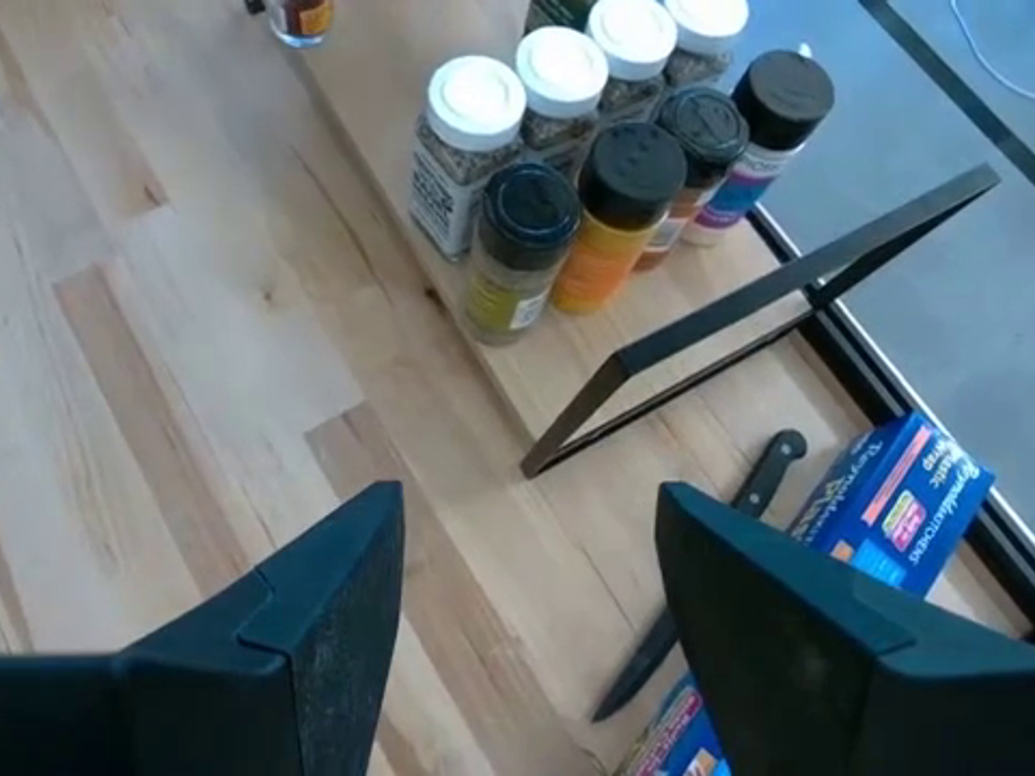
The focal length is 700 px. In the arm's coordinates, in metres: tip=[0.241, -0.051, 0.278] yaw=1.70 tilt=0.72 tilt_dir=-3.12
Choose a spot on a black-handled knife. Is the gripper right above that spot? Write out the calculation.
Black-handled knife: at (788, 445)
Where the gripper would land: (435, 610)
Gap right in the picture ~ 0.216 m
Gap up in the picture ~ 0.098 m
Picture right, in the arm's axes = (cos(yaw), sin(yaw)) = (cos(1.70), sin(1.70)) = (-0.129, 0.992)
Picture up, in the arm's axes = (-sin(yaw), cos(yaw)) = (-0.992, -0.129)
Move = gap right * picture right + gap up * picture up = 0.216 * (-0.129, 0.992) + 0.098 * (-0.992, -0.129) = (-0.125, 0.202) m
New position = tip + move = (0.241, -0.051) + (-0.125, 0.202) = (0.116, 0.151) m
Length of the move = sqrt((-0.125)**2 + 0.202**2) = 0.238 m
Lined up (within 0.02 m)? 0.238 >= 0.02, so no
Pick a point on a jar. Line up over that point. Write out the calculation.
Jar: at (477, 98)
Where the gripper would land: (435, 610)
Gap right in the picture ~ 0.006 m
Gap up in the picture ~ 0.212 m
Picture right, in the arm's axes = (cos(yaw), sin(yaw)) = (cos(1.70), sin(1.70)) = (-0.129, 0.992)
Picture up, in the arm's axes = (-sin(yaw), cos(yaw)) = (-0.992, -0.129)
Move = gap right * picture right + gap up * picture up = 0.006 * (-0.129, 0.992) + 0.212 * (-0.992, -0.129) = (-0.211, -0.021) m
New position = tip + move = (0.241, -0.051) + (-0.211, -0.021) = (0.030, -0.072) m
Length of the move = sqrt((-0.211)**2 + (-0.021)**2) = 0.212 m
Already lined up (within 0.02 m)? 0.212 >= 0.02, so no
